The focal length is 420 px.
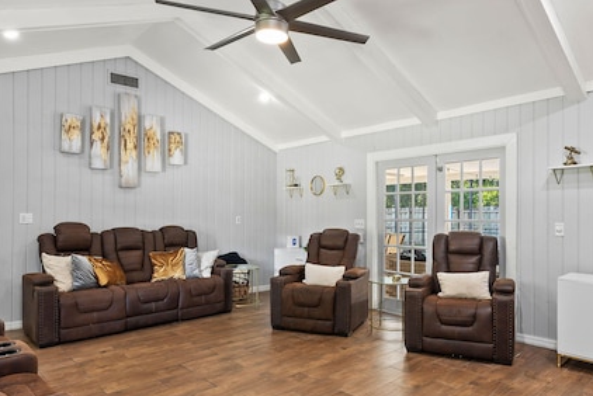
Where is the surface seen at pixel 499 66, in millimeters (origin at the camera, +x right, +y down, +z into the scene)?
(1868, -1195, 3848)

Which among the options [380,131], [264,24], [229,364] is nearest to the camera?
[264,24]

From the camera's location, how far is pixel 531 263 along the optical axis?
396cm

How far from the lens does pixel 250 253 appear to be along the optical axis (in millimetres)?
6855

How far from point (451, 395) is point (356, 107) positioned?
141 inches

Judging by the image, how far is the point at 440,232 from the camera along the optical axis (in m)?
4.75

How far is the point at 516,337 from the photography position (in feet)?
13.1

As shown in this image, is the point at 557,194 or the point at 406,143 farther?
the point at 406,143

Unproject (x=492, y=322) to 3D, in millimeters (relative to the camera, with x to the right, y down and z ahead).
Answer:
(1639, 1038, 3340)

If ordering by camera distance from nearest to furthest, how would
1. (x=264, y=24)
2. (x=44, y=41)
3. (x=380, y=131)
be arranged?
(x=264, y=24) → (x=44, y=41) → (x=380, y=131)

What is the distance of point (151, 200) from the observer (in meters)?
5.83

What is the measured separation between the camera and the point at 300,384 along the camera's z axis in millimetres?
3033

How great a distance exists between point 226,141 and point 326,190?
1.71 meters

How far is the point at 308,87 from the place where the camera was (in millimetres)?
5258

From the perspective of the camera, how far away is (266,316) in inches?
204

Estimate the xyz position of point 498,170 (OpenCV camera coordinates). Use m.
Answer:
(2.14, -0.28, 4.35)

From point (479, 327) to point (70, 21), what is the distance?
4.58 m

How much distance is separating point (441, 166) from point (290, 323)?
247 cm

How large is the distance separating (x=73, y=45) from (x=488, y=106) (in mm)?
4549

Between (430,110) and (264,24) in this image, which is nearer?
(264,24)

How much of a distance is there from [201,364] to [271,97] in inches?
142

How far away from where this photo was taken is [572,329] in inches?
125

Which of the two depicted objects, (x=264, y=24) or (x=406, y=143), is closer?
(x=264, y=24)
